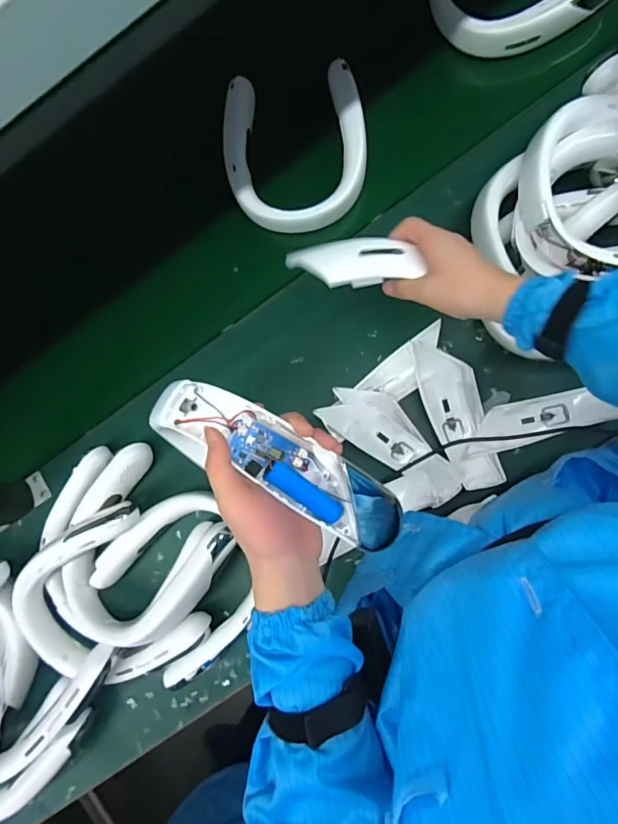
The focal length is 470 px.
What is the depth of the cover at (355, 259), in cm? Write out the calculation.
Edges: (288, 268), (414, 247)
Physical size ~ 12.5 cm
Size in pixels = sqrt((414 - 288)**2 + (268 - 247)**2) = 128 px
Depth = focal length * physical size / size in pixels = 470 * 12.5 / 128 = 45.9 cm
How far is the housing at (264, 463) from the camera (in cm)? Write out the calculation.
Edges: (156, 401), (401, 527)
Physical size ~ 21.7 cm
Size in pixels = sqrt((401 - 156)**2 + (527 - 401)**2) = 276 px
Depth = focal length * physical size / size in pixels = 470 * 21.7 / 276 = 37.0 cm
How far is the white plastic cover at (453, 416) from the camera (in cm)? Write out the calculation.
Edges: (426, 342), (472, 491)
Physical size ~ 18.2 cm
Size in pixels = sqrt((472 - 426)**2 + (491 - 342)**2) = 156 px
Depth = focal length * physical size / size in pixels = 470 * 18.2 / 156 = 54.8 cm
